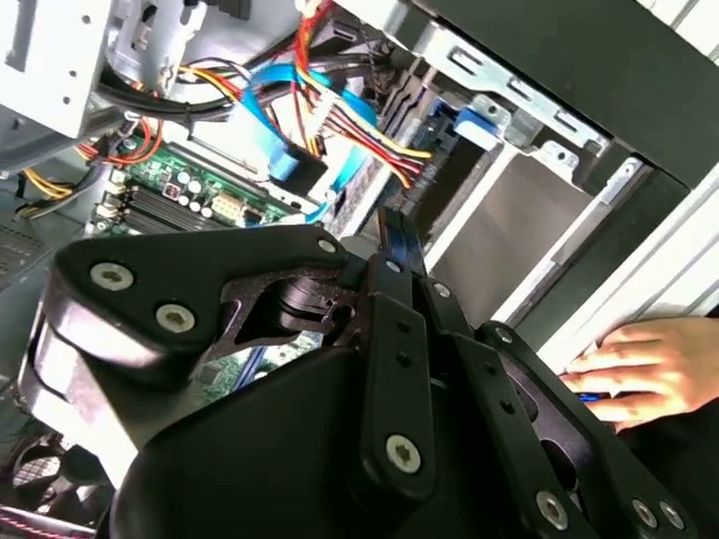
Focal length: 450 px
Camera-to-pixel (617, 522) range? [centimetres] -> 7.9 centimeters.
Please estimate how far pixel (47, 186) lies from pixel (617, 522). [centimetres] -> 33.4 centimeters.
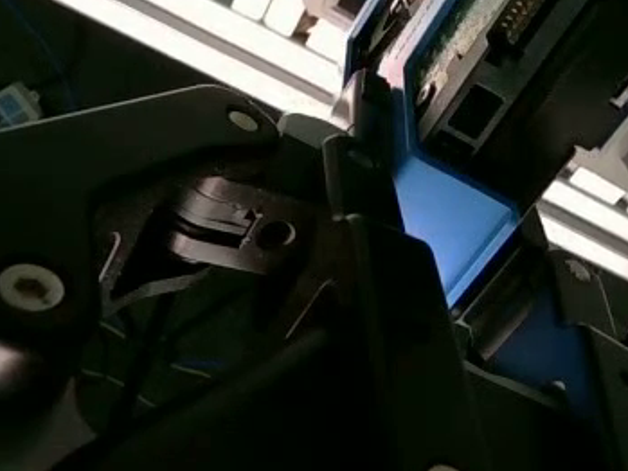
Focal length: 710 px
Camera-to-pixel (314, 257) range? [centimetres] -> 10.3 centimeters.
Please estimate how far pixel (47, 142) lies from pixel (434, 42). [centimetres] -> 8.9 centimeters.
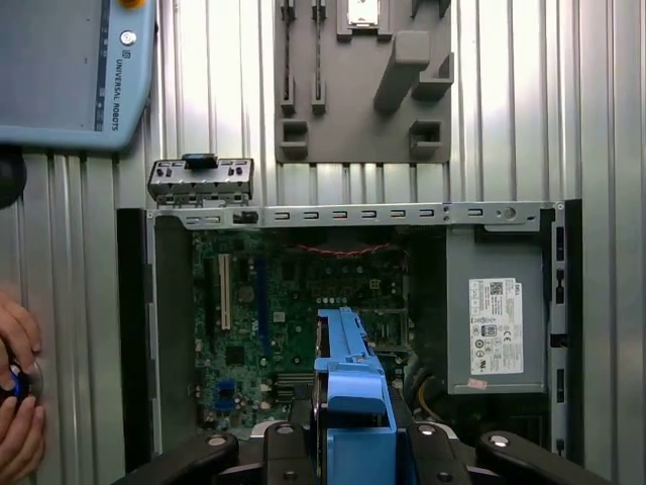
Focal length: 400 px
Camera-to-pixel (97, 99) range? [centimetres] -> 44.6 centimeters.
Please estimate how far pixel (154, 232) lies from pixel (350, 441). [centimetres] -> 25.1 centimeters.
